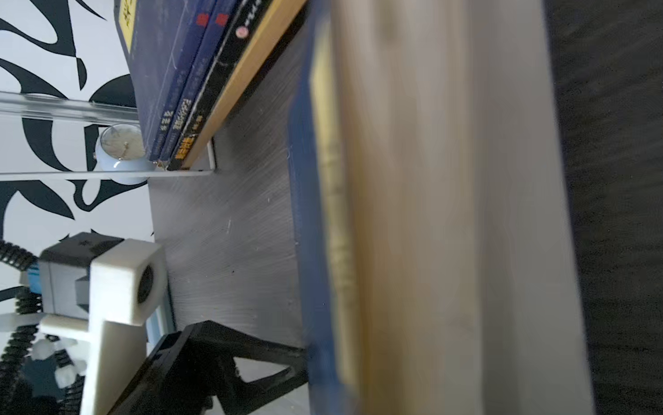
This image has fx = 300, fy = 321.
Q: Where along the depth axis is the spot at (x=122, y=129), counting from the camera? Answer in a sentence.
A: That's 434 mm.
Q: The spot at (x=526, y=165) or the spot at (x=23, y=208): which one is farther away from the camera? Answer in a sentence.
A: The spot at (x=23, y=208) is farther.
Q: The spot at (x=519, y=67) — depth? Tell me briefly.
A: Maybe 104 mm.
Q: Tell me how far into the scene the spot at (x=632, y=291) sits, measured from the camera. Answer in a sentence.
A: I'd estimate 88 mm.
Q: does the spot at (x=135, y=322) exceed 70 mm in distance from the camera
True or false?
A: True.
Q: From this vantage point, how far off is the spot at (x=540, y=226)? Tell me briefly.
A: 101 mm from the camera.
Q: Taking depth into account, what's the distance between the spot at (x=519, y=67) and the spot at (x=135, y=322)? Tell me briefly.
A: Estimated: 166 mm.
